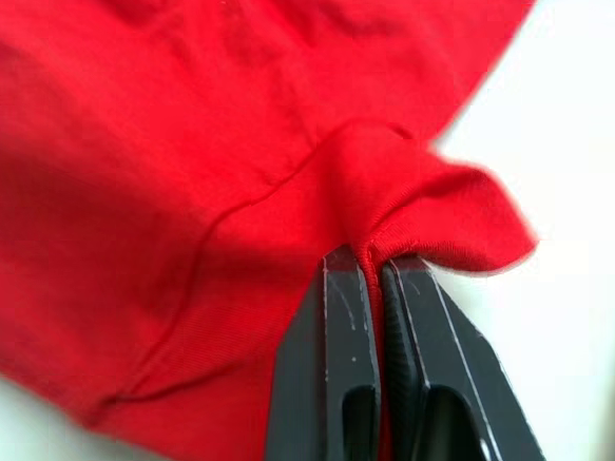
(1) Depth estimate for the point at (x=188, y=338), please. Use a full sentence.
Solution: The distance between the camera and the point at (x=188, y=338) comes out to 105 mm.
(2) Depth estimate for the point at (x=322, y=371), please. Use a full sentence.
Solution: The distance between the camera and the point at (x=322, y=371) comes out to 60 mm.
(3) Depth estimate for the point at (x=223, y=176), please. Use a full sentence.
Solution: The distance between the camera and the point at (x=223, y=176) comes out to 124 mm.
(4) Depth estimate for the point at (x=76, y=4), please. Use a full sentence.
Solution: The distance between the camera and the point at (x=76, y=4) comes out to 154 mm.
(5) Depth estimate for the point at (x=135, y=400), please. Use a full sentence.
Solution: The distance between the camera and the point at (x=135, y=400) comes out to 102 mm.
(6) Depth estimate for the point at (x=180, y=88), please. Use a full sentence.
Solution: The distance between the camera and the point at (x=180, y=88) comes out to 145 mm.
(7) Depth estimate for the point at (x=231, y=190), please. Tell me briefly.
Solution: The point at (x=231, y=190) sits 120 mm from the camera.
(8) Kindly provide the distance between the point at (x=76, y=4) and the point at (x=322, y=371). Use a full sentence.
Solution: The estimated distance from the point at (x=322, y=371) to the point at (x=76, y=4) is 166 mm.
